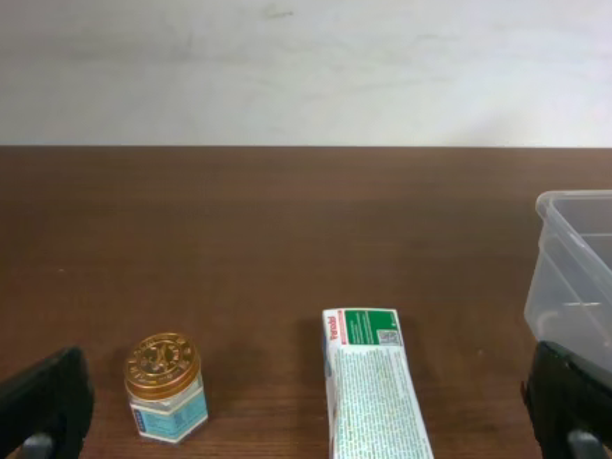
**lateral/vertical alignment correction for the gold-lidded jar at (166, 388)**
76 millimetres to the left, 116 millimetres down

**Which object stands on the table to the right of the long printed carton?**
A clear plastic container stands to the right of the carton.

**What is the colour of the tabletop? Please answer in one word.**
Brown

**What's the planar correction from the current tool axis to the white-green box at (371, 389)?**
33 millimetres to the right, 129 millimetres down

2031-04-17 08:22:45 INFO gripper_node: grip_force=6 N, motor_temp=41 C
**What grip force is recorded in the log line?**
6 N

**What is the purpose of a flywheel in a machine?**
A flywheel stores rotational energy and helps to keep the speed of a machine steady.

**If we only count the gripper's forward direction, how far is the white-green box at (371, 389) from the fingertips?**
111 millimetres

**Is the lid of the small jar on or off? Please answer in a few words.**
The lid is on.

